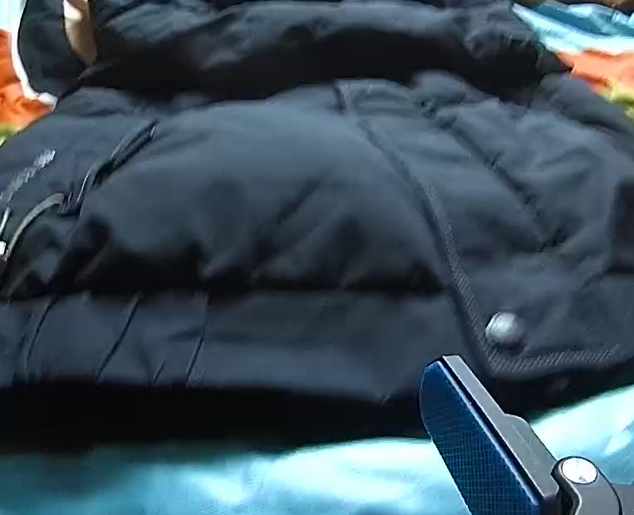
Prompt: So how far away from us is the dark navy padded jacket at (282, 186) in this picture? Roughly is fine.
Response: 19 cm.

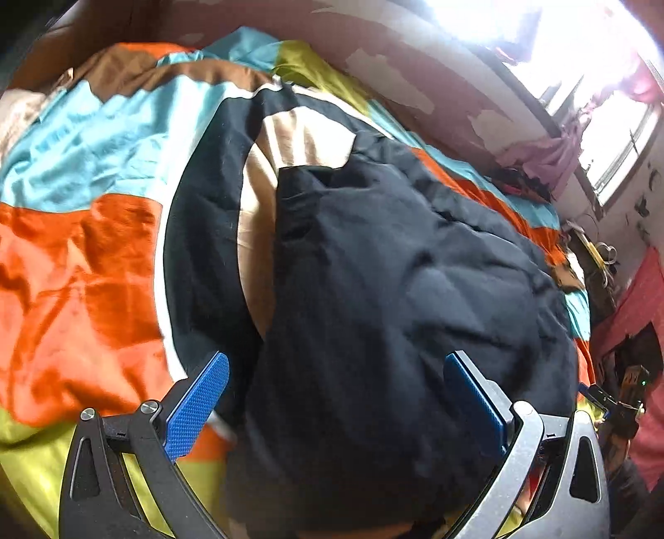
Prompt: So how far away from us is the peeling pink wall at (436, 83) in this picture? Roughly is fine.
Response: 69 cm.

